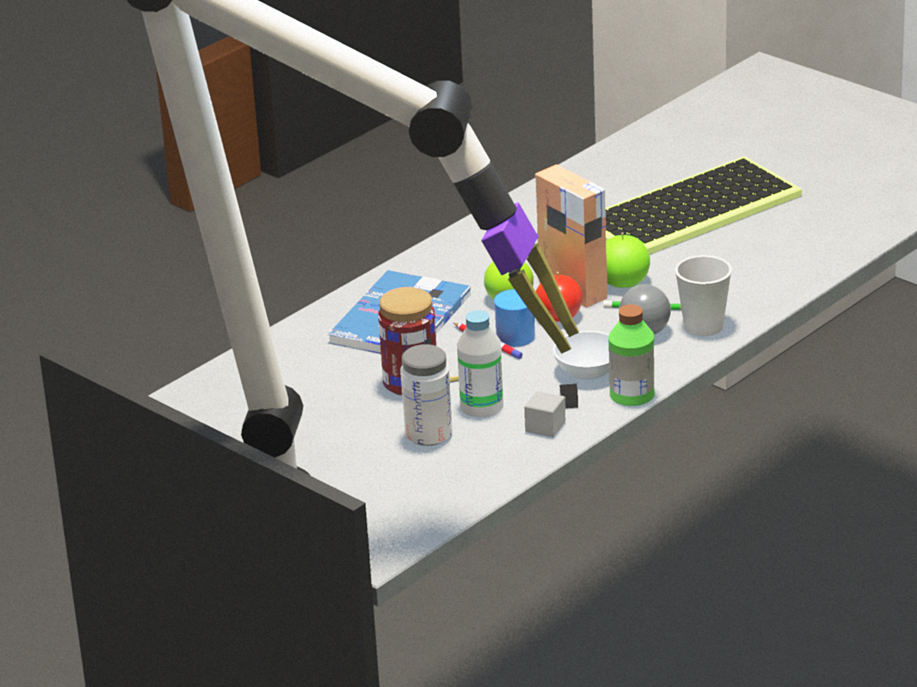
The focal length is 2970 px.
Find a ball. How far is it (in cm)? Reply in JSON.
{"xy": [649, 305], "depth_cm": 387.7}
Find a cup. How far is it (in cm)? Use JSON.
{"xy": [703, 293], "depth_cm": 386.9}
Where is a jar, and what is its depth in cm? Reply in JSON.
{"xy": [426, 395], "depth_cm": 367.1}
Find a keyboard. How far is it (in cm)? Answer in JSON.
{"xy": [698, 204], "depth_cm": 419.0}
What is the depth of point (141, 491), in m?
3.661
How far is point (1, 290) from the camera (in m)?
5.918
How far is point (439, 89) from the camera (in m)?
3.368
